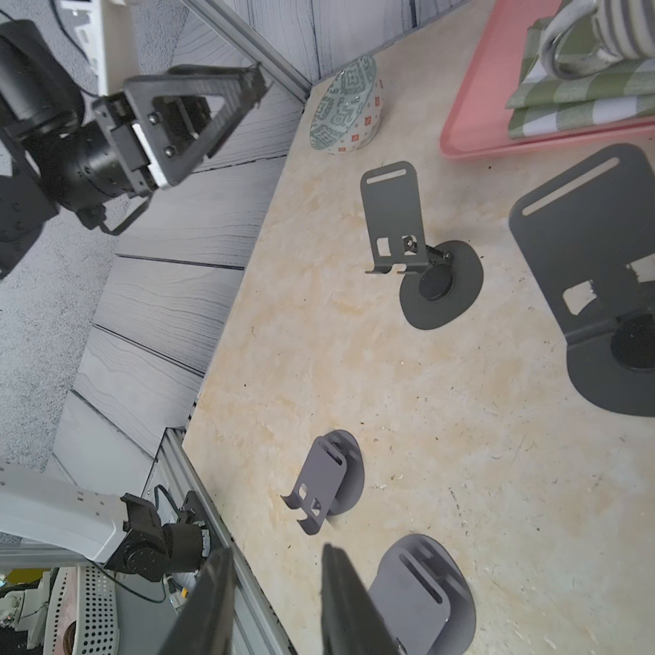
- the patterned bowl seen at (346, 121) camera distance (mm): 467
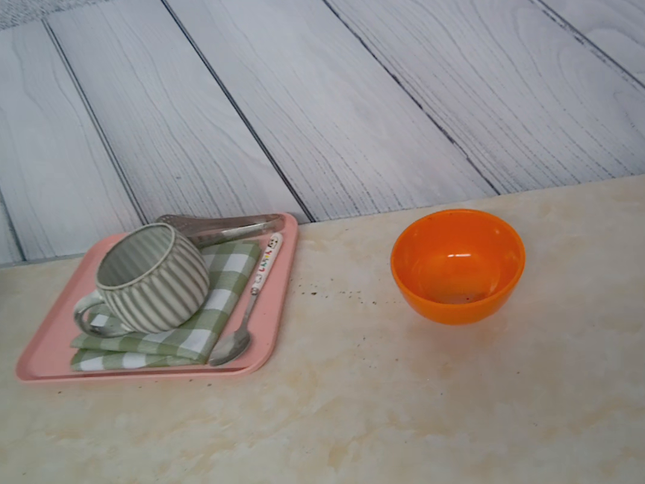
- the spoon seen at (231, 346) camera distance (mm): 391
